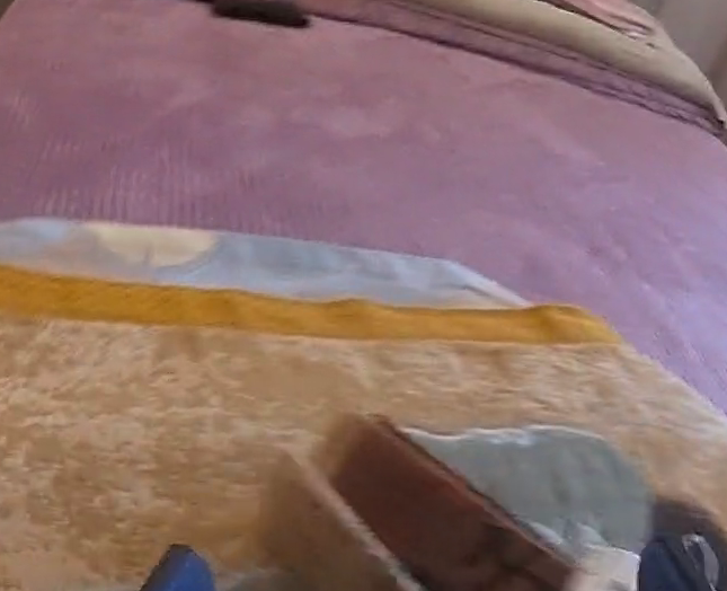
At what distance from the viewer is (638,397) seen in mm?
285

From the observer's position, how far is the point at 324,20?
1275 millimetres

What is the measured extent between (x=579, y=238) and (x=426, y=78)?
46.6cm

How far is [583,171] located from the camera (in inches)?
42.04

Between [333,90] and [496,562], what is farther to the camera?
[333,90]

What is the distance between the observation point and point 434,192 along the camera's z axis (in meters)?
0.832

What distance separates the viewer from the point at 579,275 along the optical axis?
0.790 m

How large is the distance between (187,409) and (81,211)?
453mm

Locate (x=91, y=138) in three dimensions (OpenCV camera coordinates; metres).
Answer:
(-0.298, -0.176, 0.709)

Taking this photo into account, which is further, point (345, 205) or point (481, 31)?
point (481, 31)

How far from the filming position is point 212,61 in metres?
0.965

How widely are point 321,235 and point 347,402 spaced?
0.460 metres

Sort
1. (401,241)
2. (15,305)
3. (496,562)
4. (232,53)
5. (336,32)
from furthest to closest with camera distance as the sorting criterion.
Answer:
(336,32)
(232,53)
(401,241)
(15,305)
(496,562)

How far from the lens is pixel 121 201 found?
0.633 meters

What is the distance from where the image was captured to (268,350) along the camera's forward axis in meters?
0.251

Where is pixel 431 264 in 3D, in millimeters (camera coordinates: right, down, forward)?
(32, -15, 329)

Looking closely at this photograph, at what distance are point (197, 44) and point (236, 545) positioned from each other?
96.1 centimetres

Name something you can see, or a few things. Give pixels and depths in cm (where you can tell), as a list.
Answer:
- brown snack carton (417, 562)
- bed (383, 168): 84.1 cm
